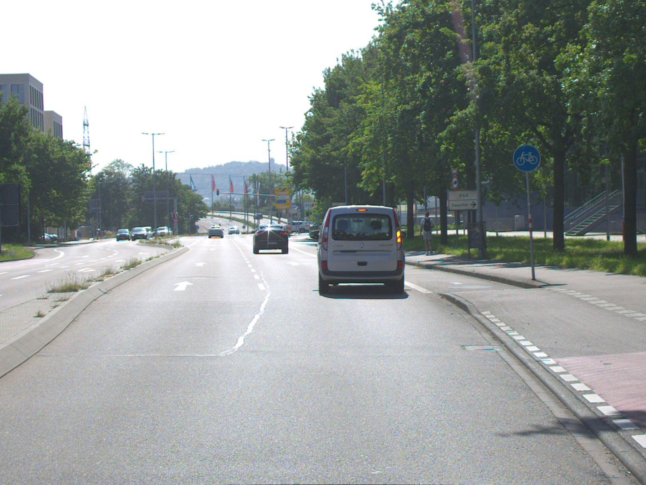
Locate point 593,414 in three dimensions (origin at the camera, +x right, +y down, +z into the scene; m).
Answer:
(2.09, 1.31, 10.68)

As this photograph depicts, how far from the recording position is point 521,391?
12.1 metres

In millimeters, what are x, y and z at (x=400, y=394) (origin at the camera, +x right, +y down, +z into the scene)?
(657, 1285, 11776)

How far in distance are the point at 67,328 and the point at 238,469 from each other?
9.94 metres

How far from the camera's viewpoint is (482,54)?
49.5 m

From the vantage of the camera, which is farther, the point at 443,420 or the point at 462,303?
the point at 462,303

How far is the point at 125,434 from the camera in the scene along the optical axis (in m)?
9.56

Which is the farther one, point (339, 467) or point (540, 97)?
point (540, 97)

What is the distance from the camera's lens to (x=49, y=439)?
9480 millimetres

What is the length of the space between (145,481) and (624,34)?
93.5 ft

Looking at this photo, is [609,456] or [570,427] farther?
[570,427]

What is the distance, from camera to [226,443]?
9353mm

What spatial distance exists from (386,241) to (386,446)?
18.1 metres

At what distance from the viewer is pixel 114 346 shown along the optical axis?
54.3 ft

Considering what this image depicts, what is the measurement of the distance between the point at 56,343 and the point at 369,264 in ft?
38.2

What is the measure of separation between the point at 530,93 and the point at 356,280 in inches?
801

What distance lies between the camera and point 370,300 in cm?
2563

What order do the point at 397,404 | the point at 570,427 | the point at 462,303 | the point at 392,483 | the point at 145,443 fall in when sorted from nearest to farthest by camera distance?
the point at 392,483
the point at 145,443
the point at 570,427
the point at 397,404
the point at 462,303

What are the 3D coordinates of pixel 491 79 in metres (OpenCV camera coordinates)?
(5.50, -5.26, 45.06)

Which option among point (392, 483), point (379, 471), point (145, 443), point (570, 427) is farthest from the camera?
point (570, 427)

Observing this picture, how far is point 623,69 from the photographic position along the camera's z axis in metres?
31.9

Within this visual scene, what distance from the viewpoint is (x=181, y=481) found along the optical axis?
311 inches

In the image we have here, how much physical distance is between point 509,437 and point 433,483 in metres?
1.85
